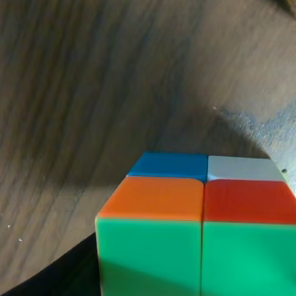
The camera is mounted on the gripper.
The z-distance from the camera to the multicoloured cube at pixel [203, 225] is 0.068 meters.
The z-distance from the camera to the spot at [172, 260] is 0.071 meters.
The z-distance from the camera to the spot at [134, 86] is 0.111 meters.
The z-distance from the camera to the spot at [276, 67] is 0.098 meters.
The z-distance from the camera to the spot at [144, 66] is 0.108 meters.
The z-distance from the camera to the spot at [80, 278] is 0.068 meters.
